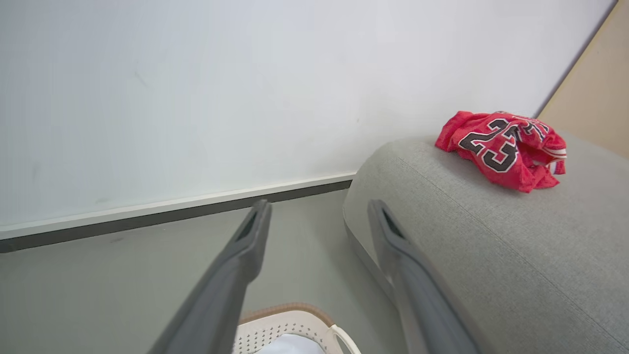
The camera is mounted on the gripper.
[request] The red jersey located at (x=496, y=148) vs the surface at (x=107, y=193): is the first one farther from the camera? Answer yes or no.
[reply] No
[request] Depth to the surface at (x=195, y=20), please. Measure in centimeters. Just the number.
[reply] 41.0
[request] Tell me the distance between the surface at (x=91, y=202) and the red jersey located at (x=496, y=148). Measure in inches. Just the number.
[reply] 31.6
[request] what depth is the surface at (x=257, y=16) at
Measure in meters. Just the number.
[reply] 0.450
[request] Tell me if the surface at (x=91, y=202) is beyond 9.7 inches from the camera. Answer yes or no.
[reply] Yes
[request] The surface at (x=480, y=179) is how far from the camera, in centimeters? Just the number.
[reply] 41.9
